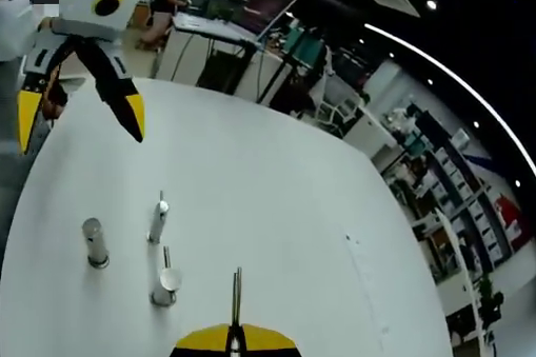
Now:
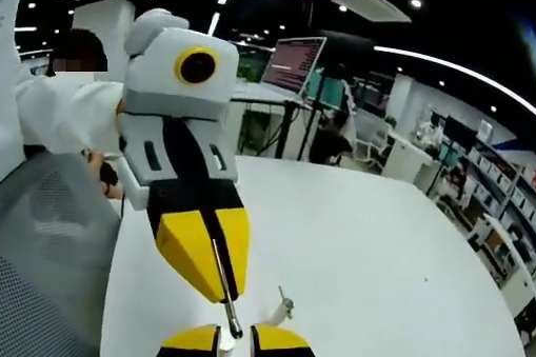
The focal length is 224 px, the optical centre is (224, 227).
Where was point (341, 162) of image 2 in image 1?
[301, 119]
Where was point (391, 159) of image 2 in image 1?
[354, 130]
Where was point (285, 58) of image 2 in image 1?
[260, 4]
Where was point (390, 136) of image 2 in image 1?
[359, 109]
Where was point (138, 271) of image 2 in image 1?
[51, 173]
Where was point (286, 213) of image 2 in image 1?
[208, 138]
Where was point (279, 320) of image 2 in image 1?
[157, 224]
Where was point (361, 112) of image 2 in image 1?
[336, 78]
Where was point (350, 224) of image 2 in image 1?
[274, 162]
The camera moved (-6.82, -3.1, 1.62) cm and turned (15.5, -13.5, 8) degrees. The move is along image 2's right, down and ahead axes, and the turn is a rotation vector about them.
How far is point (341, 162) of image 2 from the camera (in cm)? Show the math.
Match in image 1: (301, 119)
Lens distortion: too large to triangulate
Depth by eye: about 218.6 cm
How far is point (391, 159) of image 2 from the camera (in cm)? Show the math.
Match in image 1: (354, 130)
Lens distortion: too large to triangulate
Depth by eye: about 263.1 cm
